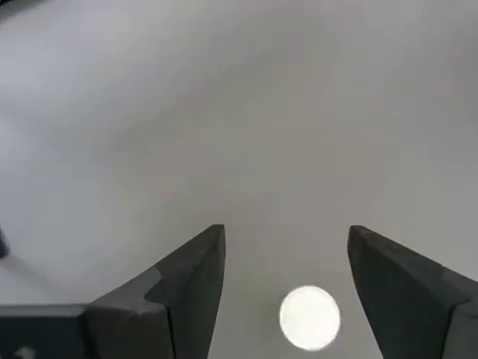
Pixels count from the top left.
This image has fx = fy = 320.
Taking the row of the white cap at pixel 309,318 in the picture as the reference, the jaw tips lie above it.
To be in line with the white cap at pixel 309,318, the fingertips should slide 1.2 centimeters right.
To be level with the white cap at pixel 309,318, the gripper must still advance 1.5 centimeters.
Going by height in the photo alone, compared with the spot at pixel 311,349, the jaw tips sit higher.
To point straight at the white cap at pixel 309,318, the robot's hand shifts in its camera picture down.
